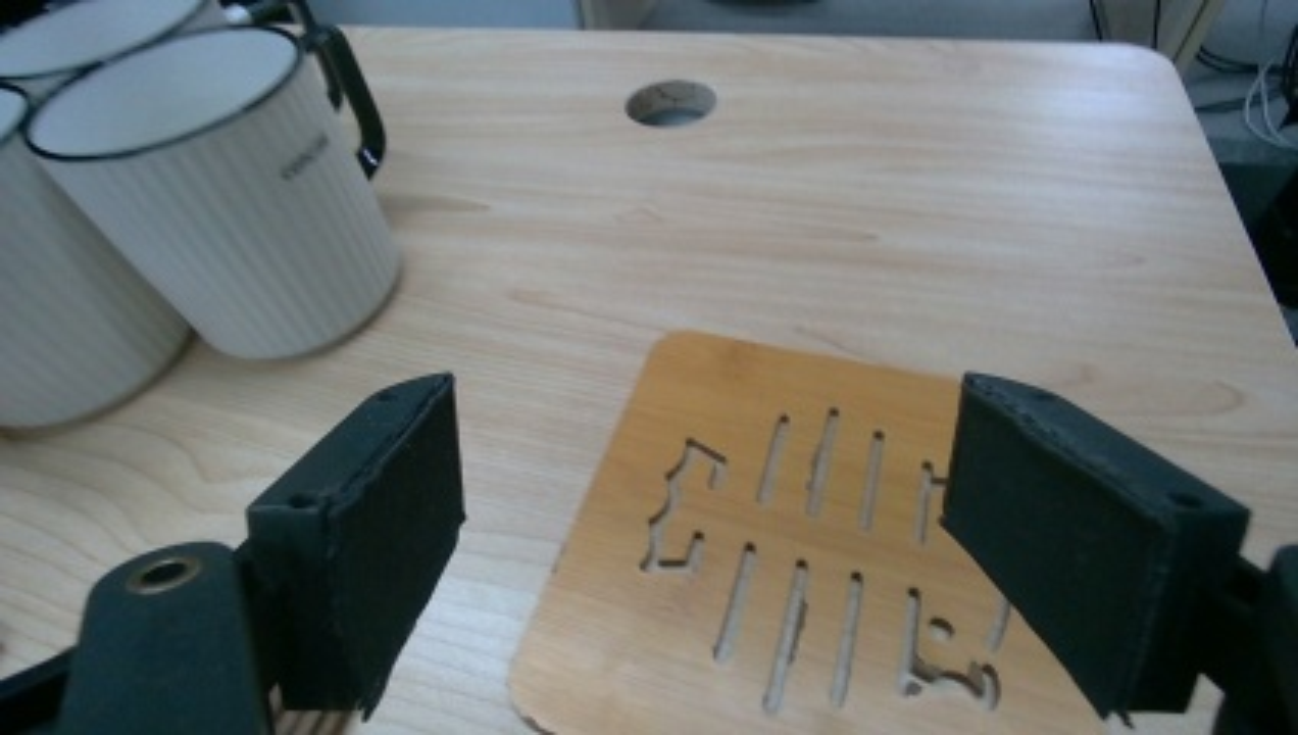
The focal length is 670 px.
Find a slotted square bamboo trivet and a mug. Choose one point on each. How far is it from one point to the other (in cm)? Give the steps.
Slotted square bamboo trivet: pixel (769, 601), depth ≈ 18.2 cm
Mug: pixel (188, 139), depth ≈ 19.0 cm
Offset in the image plane ≈ 21.1 cm
Depth offset = 19.0 − 18.2 = 0.8 cm
Total distance = √(offset in the image plane² + depth offset²) = √(21.1² + 0.8²) = 21.1 cm
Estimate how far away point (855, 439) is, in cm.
21.1
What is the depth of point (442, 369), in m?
0.252
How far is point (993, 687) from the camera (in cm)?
16.3
